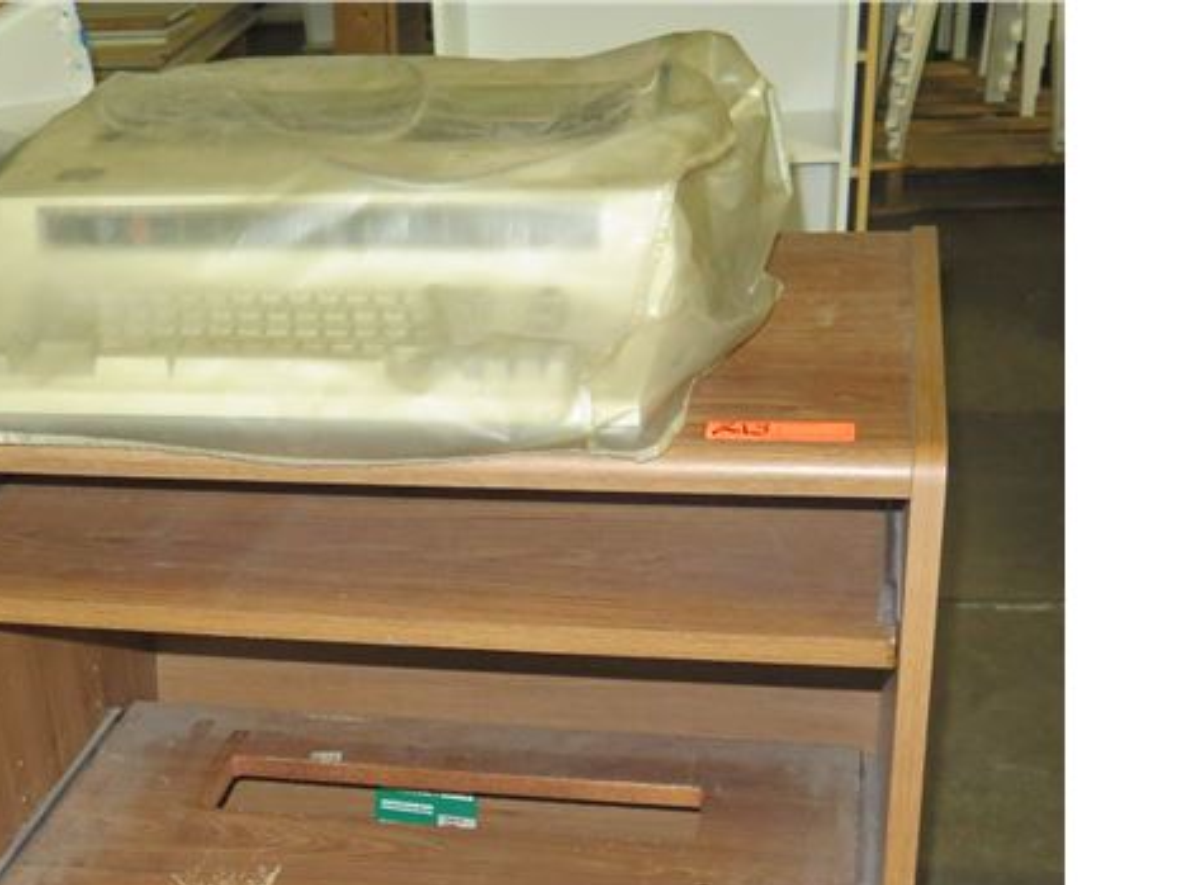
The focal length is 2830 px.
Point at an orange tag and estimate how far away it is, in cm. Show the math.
Location: (779, 432)
Edges: (706, 429), (855, 434)
Apparent span = √((855 − 706)² + (434 − 429)²) = 149 px
Physical span ≈ 8.7 cm
Distance = focal length × physical span / apparent span = 2830 × 8.7 / 149 = 165.2 cm
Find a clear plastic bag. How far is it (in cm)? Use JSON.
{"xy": [361, 262], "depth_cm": 171.0}
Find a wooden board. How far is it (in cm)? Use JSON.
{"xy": [761, 379], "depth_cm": 173.8}
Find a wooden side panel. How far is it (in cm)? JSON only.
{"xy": [893, 858], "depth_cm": 171.7}
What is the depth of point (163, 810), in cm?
210.9
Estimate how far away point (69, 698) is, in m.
2.151
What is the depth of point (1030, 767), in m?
2.756
